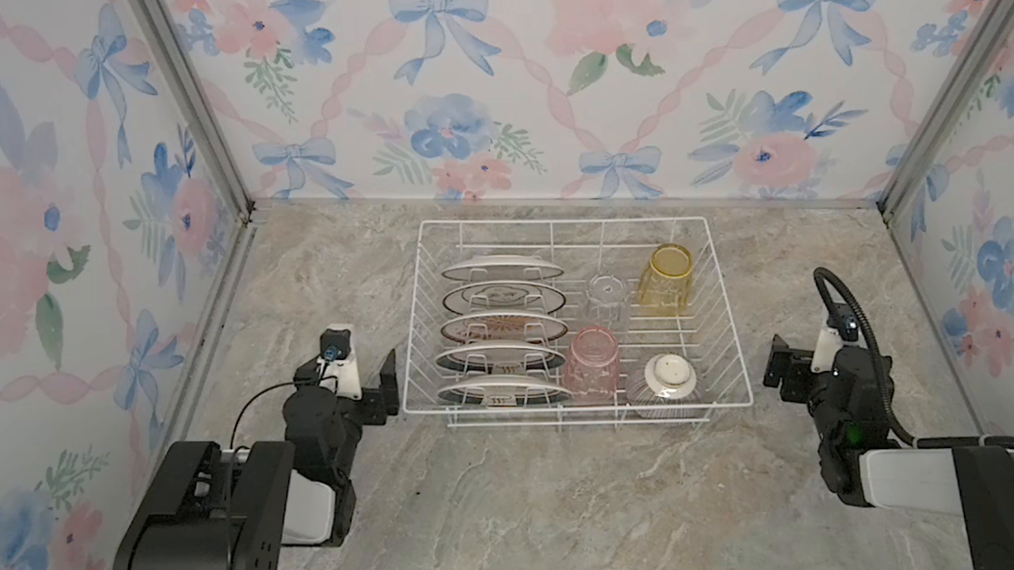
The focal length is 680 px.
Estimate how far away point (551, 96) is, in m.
1.098
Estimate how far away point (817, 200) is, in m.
1.264
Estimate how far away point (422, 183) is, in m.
1.232
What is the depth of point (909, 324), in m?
1.070
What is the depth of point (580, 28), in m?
1.010
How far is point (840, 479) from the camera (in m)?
0.713
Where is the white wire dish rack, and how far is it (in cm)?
(589, 323), 99.1 cm
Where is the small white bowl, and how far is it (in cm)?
(669, 376), 92.2 cm
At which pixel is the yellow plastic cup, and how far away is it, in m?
(663, 290), 1.005 m
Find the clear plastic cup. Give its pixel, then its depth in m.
(605, 294), 0.966 m
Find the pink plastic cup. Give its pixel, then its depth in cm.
(591, 368), 90.0 cm
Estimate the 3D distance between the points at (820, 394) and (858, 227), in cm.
49.6
